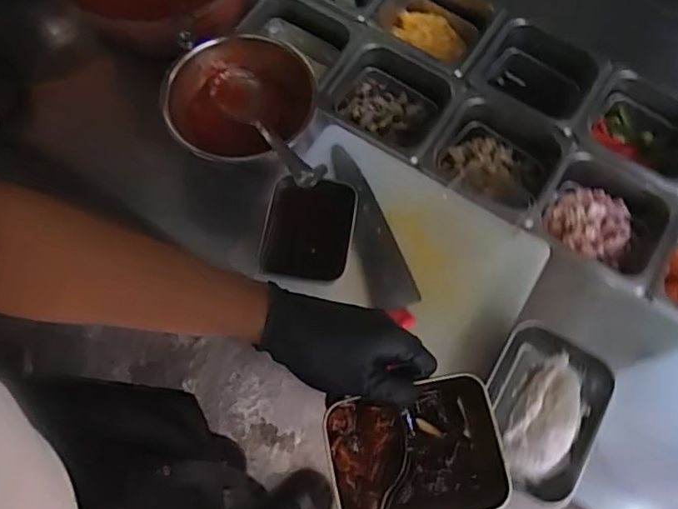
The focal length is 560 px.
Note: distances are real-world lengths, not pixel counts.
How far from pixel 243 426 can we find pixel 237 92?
907mm

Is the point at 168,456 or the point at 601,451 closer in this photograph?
the point at 601,451

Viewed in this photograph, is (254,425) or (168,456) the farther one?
(254,425)

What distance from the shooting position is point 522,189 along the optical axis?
0.755m

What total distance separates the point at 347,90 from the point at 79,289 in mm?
593

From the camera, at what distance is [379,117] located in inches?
33.02

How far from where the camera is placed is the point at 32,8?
2.725ft

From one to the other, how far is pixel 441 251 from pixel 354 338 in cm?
38.0

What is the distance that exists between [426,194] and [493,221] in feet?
0.315

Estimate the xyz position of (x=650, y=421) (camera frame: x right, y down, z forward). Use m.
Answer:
(0.317, 0.170, 0.566)

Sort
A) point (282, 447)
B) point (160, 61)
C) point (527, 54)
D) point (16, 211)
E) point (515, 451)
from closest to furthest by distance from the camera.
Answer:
point (16, 211)
point (515, 451)
point (160, 61)
point (527, 54)
point (282, 447)

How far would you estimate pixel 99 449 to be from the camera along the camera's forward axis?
628 mm

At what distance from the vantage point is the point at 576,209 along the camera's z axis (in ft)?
2.493

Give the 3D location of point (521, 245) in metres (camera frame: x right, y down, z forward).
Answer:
(0.243, -0.013, 0.735)

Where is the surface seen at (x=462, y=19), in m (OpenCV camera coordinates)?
(0.208, -0.395, 0.921)

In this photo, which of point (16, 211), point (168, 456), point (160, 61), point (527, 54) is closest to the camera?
point (16, 211)

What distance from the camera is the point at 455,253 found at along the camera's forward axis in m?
0.773

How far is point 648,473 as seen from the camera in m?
0.589

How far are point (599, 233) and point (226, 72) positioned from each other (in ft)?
1.824

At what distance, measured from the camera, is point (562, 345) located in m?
0.646

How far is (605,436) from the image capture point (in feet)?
2.023

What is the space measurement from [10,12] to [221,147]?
41.0 cm

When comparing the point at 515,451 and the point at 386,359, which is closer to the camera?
the point at 386,359
